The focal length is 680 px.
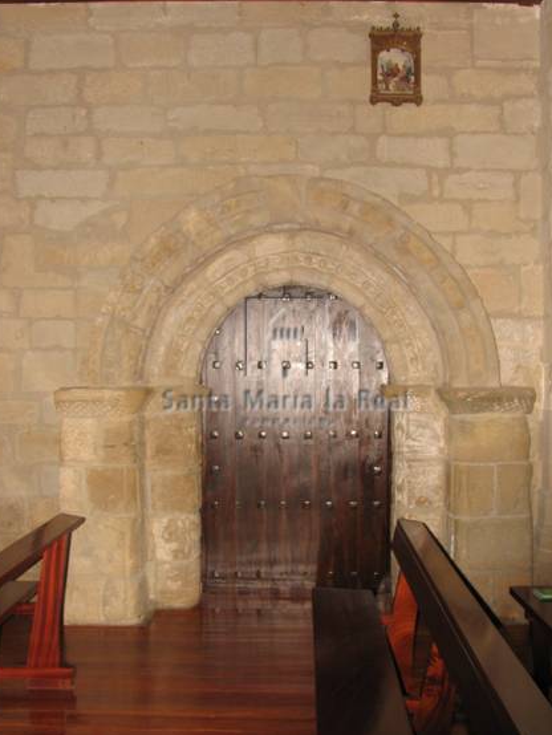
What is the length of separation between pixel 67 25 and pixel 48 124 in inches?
21.9

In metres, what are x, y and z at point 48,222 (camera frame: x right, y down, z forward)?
(-1.25, -0.80, 3.78)

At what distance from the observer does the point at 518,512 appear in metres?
3.67

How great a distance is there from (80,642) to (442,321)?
8.32 feet

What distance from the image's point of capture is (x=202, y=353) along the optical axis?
3967mm

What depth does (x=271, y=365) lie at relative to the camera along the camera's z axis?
415 cm

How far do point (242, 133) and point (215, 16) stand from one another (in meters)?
0.66

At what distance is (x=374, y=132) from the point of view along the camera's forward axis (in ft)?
12.2

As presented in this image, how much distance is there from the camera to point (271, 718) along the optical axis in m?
2.73

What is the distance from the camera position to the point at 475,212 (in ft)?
12.2

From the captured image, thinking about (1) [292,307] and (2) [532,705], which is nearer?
(2) [532,705]

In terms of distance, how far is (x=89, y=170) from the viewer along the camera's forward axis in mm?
3773

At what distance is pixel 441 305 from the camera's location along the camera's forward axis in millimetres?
3730

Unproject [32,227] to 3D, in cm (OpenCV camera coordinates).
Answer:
(-134, -77, 379)

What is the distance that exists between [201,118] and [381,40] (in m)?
1.07

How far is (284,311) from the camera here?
4.16 meters

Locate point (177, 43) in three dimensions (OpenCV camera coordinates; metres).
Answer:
(-0.54, -1.79, 3.77)

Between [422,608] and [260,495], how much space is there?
6.73ft

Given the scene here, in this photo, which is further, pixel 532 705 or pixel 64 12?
pixel 64 12

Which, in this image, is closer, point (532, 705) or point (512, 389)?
point (532, 705)

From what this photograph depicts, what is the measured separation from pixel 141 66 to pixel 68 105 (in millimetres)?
455
